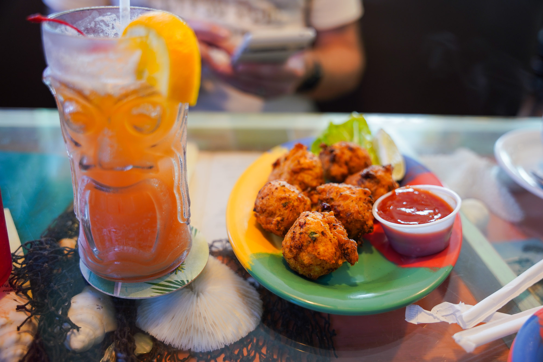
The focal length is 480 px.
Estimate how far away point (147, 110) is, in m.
0.279
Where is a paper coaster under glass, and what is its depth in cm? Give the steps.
Position in the image: (160, 281)
Opposite edges: (97, 289), (208, 257)
Size in the image = √((208 − 97)² + (289 − 257)²) = 116 px
Physical size ≈ 7.9 cm
Depth = focal length × physical size ÷ size in the image = 480 × 7.9 ÷ 116 = 32.7 cm
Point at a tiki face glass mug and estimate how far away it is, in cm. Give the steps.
Position in the image: (117, 148)
Opposite edges: (83, 9), (152, 278)
Size in the image = √((152 − 83)² + (278 − 9)²) = 278 px
Physical size ≈ 17.2 cm
Depth = focal length × physical size ÷ size in the image = 480 × 17.2 ÷ 278 = 29.7 cm
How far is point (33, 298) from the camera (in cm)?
31.9
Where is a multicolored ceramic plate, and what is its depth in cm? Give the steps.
Position in the image: (345, 282)
Opposite edges: (226, 226), (439, 282)
Size in the image = √((439 − 226)² + (282 − 226)²) = 220 px
Physical size ≈ 15.8 cm
Depth = focal length × physical size ÷ size in the image = 480 × 15.8 ÷ 220 = 34.5 cm
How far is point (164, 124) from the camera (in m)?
0.289
